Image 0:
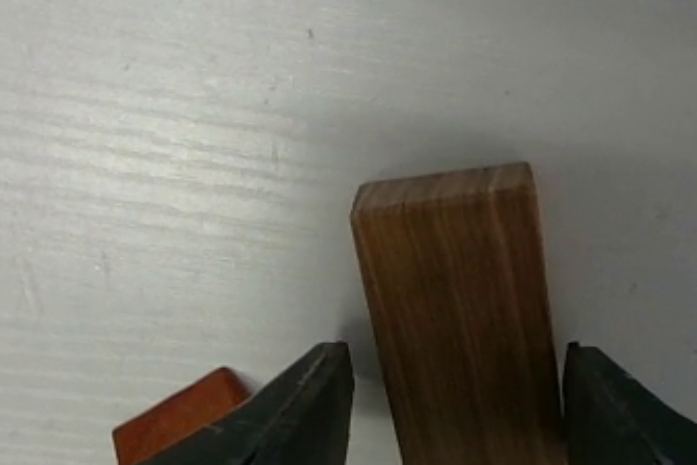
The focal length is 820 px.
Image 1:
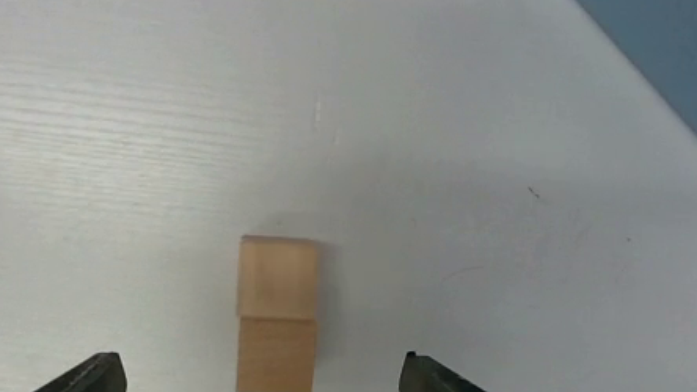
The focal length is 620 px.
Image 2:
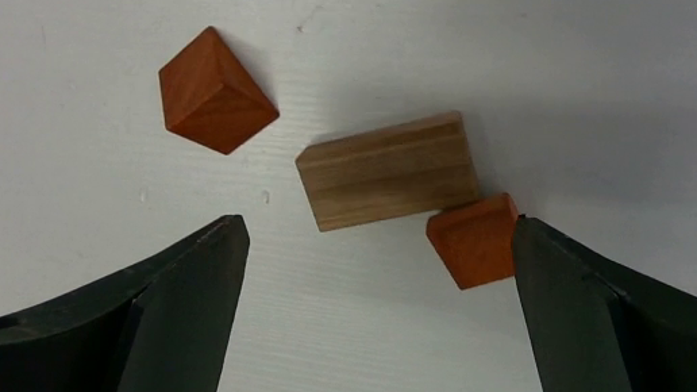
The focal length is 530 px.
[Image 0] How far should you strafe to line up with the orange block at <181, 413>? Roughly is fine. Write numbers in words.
left by five centimetres
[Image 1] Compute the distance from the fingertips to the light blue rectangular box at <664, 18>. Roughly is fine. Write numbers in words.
twenty centimetres
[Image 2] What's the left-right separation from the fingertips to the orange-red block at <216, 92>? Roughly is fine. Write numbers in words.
left by five centimetres
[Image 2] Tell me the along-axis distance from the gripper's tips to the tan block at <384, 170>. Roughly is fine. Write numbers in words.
three centimetres
